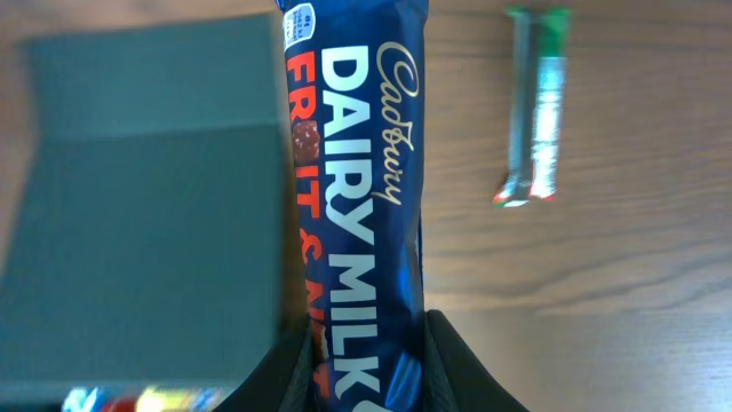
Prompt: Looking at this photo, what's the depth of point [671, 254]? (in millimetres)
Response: 274 mm

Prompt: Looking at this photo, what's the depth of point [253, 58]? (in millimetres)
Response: 274 mm

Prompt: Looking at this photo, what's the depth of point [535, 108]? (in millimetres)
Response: 247 mm

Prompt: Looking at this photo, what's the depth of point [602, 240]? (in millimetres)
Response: 277 mm

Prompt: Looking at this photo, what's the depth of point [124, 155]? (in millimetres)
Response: 284 mm

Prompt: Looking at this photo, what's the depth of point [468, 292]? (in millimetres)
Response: 289 mm

